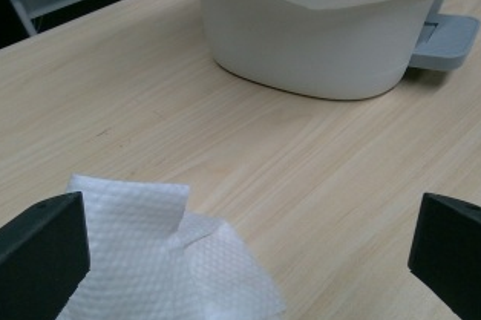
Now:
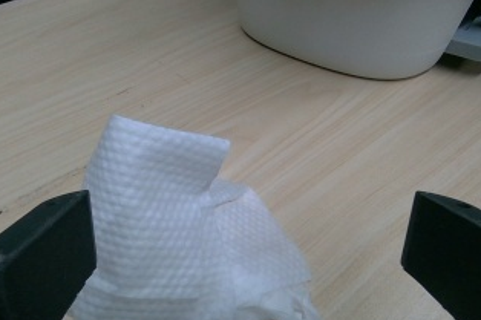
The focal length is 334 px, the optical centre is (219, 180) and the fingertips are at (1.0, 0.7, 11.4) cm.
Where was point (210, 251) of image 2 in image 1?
[182, 292]
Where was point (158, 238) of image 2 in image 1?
[126, 285]
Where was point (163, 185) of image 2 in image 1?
[128, 234]
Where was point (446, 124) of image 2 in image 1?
[413, 140]
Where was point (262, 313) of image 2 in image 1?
out of view
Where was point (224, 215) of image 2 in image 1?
[198, 251]
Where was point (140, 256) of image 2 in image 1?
[109, 305]
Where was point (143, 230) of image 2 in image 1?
[110, 280]
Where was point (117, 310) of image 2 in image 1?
out of view
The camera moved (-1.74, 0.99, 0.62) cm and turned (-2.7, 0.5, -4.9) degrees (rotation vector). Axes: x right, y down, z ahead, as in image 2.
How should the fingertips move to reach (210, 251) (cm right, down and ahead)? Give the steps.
Match in image 1: (182, 292)
Lens distortion: small
With the camera's turn undone = (182, 292) rotated by (2.7, -0.5, 4.9) degrees = (171, 271)
Parallax in x = 171 - 210 = -39 px
Pixels from centre = 171 - 219 = -48 px
Depth = (focal length · move right - pixels from centre · move ahead) / parallax = (334 · (-1.74) - (-48) · 0.62) / (-39) = (-581.16 - (-29.76)) / (-39) = -551.4 / (-39) = 14.1 cm
Right of the camera = (x - centre x) · depth / focal length = (210 - 219) · 14.1 / 334 = -0.4 cm
Down from the camera = (y - centre y) · depth / focal length = (251 - 180) · 14.1 / 334 = 3.0 cm
From the fingertips = (right, down, depth) - fingertips = (-0.4, 3.0, 14.1) - (1.0, 0.7, 11.4) = (-1.4, 2.3, 2.7) cm
Between the fingers? no
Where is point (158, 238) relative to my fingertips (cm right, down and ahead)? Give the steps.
Match in image 1: (126, 285)
Lens distortion: small
With the camera's turn undone = (126, 285) rotated by (2.7, -0.5, 4.9) degrees = (116, 260)
Parallax in x = 116 - 158 = -42 px
Pixels from centre = 116 - 219 = -103 px
Depth = (focal length · move right - pixels from centre · move ahead) / parallax = (334 · (-1.74) - (-103) · 0.62) / (-42) = (-581.16 - (-63.86)) / (-42) = -517.3 / (-42) = 12.3 cm
Right of the camera = (x - centre x) · depth / focal length = (158 - 219) · 12.3 / 334 = -2.2 cm
Down from the camera = (y - centre y) · depth / focal length = (238 - 180) · 12.3 / 334 = 2.1 cm
From the fingertips = (right, down, depth) - fingertips = (-2.2, 2.1, 12.3) - (1.0, 0.7, 11.4) = (-3.2, 1.4, 0.9) cm
Between the fingers? maybe
